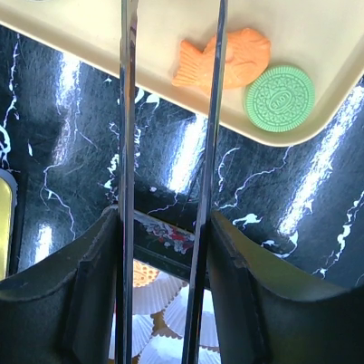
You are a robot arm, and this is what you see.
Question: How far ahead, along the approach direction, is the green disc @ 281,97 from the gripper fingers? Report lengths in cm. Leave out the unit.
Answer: 10.4

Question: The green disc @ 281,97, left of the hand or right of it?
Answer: right

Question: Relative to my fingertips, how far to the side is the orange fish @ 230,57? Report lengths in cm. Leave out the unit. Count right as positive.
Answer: 4.1

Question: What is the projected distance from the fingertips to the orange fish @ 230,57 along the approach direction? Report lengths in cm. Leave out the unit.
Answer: 11.0

